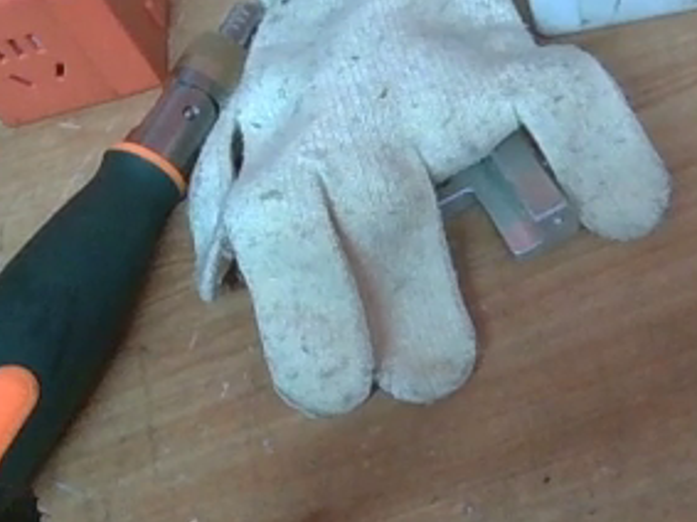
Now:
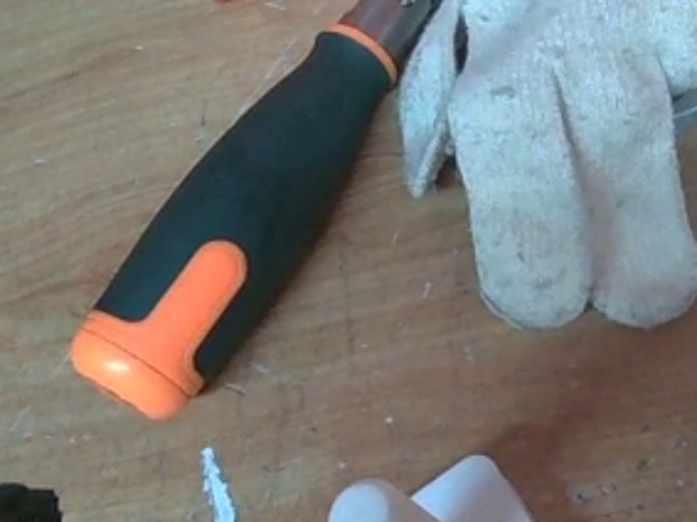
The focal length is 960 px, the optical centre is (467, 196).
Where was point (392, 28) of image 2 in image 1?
[178, 140]
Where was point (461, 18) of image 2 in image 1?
[237, 127]
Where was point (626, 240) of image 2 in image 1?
[405, 321]
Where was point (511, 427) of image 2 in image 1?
[310, 514]
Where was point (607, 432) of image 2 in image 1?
[399, 507]
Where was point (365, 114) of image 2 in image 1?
[156, 225]
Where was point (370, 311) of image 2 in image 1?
[171, 417]
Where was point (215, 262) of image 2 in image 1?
[4, 387]
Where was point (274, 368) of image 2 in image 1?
[78, 485]
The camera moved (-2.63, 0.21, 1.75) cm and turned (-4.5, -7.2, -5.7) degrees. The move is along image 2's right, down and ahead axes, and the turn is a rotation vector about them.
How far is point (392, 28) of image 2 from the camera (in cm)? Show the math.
Match in image 1: (178, 140)
Lens distortion: small
With the camera's turn undone = (178, 140) rotated by (4.5, 7.2, 5.7) degrees = (314, 45)
Shift in x = 314 - 392 = -78 px
Pixels from centre = 314 - 467 = -153 px
Depth = (focal length × move right - pixels from centre × move ahead) / shift = (960 × (-2.63) - (-153) × 1.75) / (-78) = (-2524.8 - (-267.75)) / (-78) = -2257.05 / (-78) = 28.9 cm
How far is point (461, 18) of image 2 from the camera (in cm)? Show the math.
Match in image 1: (237, 127)
Lens distortion: small
With the camera's turn undone = (237, 127) rotated by (4.5, 7.2, 5.7) degrees = (371, 37)
Shift in x = 371 - 461 = -90 px
Pixels from centre = 371 - 467 = -96 px
Depth = (focal length × move right - pixels from centre × move ahead) / shift = (960 × (-2.63) - (-96) × 1.75) / (-90) = (-2524.8 - (-168)) / (-90) = -2356.8 / (-90) = 26.2 cm
